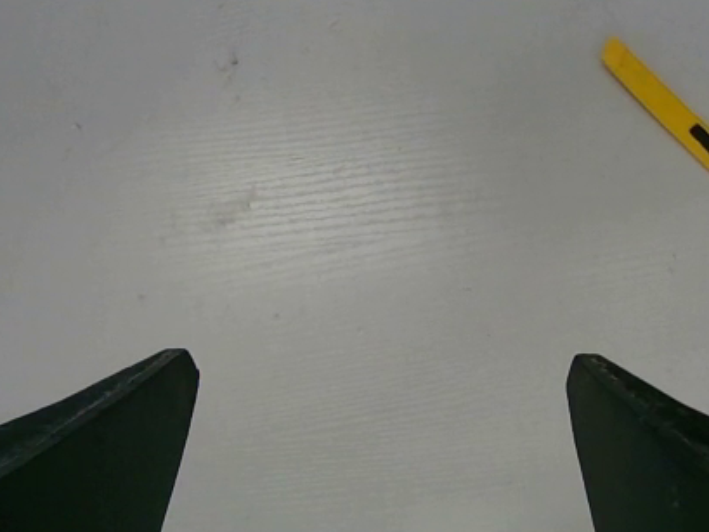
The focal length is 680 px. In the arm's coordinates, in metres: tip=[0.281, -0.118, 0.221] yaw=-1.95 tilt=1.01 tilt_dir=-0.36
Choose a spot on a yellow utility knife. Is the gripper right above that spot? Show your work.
Yellow utility knife: pixel (640, 80)
Where the gripper would land: (407, 373)
Offset right in the picture ≈ 0.122 m
Offset up in the picture ≈ 0.153 m
Picture right, in the arm's axes = (cos(yaw), sin(yaw)) = (cos(-1.95), sin(-1.95)) = (-0.370, -0.929)
Picture up, in the arm's axes = (-sin(yaw), cos(yaw)) = (0.929, -0.370)
Move = offset right × picture right + offset up × picture up = 0.122 × (-0.370, -0.929) + 0.153 × (0.929, -0.370) = (0.097, -0.170) m
New position = tip + move = (0.281, -0.118) + (0.097, -0.170) = (0.378, -0.288) m
Distance to move = √(0.097² + (-0.170)²) = 0.196 m
Lined up (within 0.02 m)? 0.196 ≥ 0.02, so no
